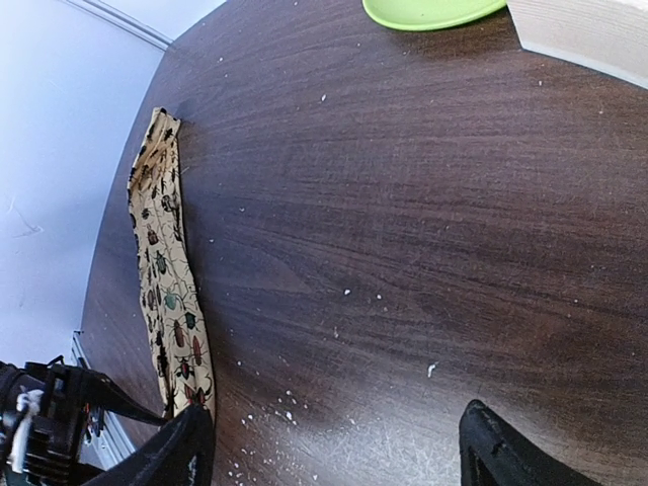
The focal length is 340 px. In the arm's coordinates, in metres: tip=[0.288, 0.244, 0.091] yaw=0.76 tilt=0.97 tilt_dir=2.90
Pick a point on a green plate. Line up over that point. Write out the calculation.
Green plate: at (395, 14)
Going straight down, the gripper lands at: (436, 395)
Gap right in the image: about 0.016 m (measured parallel to the ground, though from here the point appears left of the landing spot)
Gap up in the image: about 0.248 m
Image right, in the arm's axes = (cos(yaw), sin(yaw)) = (cos(0.76), sin(0.76)) = (0.725, 0.689)
Image up, in the arm's axes = (-sin(yaw), cos(yaw)) = (-0.689, 0.725)
Move = gap right * image right + gap up * image up = 0.016 * (0.725, 0.689) + 0.248 * (-0.689, 0.725) = (-0.159, 0.191) m
Target = tip + move = (0.288, 0.244) + (-0.159, 0.191) = (0.129, 0.435) m
Distance to move = sqrt((-0.159)^2 + 0.191^2) = 0.249 m
Lined up before moving (within 0.02 m)? 0.249 >= 0.02, so no
